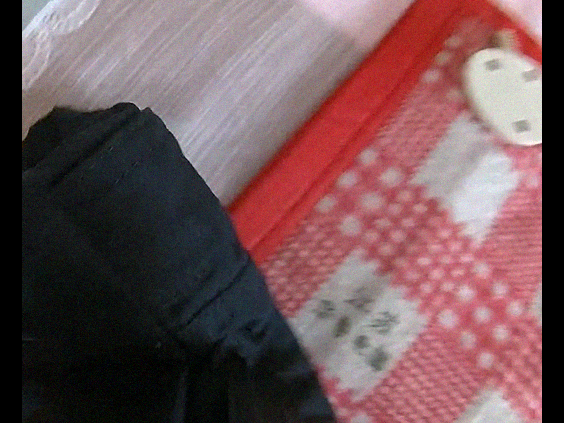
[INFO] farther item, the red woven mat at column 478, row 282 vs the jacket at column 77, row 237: The red woven mat
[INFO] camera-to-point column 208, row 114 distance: 149 millimeters
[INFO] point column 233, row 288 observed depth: 117 millimeters
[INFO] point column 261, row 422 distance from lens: 79 millimeters
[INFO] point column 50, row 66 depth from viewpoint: 148 millimeters
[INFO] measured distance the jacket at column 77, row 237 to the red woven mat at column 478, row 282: 165 millimeters
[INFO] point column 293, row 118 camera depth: 152 millimeters
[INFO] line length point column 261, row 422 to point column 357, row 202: 95 millimeters
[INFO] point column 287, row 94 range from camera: 154 millimeters
